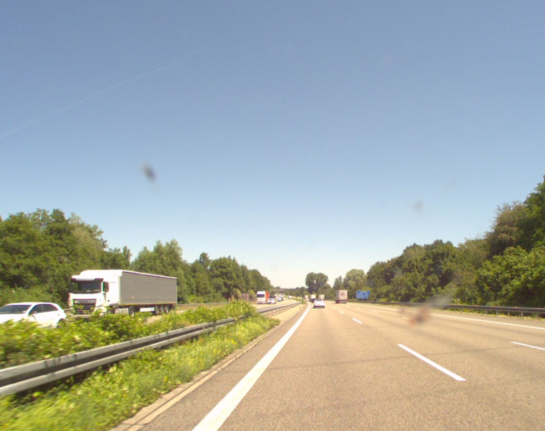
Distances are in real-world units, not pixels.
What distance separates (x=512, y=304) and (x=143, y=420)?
34.8 metres

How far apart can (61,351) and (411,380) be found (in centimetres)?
559

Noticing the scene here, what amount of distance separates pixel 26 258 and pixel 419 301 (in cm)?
5251

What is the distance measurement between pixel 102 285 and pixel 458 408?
111ft

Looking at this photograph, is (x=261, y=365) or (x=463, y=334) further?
(x=463, y=334)

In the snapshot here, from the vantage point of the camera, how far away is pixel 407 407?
17.0 feet

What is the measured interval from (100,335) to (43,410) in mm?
2599

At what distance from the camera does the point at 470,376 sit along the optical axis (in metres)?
6.97

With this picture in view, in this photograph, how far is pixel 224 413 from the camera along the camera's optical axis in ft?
17.0

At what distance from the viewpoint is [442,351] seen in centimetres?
1041

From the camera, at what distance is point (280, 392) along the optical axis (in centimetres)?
637

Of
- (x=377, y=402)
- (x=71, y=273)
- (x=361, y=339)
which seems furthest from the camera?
(x=71, y=273)

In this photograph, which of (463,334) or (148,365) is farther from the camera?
(463,334)

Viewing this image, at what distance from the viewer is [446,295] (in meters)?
51.6

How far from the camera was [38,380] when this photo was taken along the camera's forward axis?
527cm

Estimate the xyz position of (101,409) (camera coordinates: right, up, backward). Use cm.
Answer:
(-213, -240, -512)

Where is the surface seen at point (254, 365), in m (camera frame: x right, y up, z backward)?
(-0.40, -3.37, -9.15)

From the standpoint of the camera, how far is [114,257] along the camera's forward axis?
6271 centimetres

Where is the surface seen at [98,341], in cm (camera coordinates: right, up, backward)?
(-281, -205, -687)

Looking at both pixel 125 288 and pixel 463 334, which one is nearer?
pixel 463 334

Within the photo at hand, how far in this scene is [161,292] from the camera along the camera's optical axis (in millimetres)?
42552

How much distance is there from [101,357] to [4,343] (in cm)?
209

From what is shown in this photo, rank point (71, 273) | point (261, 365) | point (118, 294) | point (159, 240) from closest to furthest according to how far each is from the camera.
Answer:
point (261, 365), point (118, 294), point (71, 273), point (159, 240)
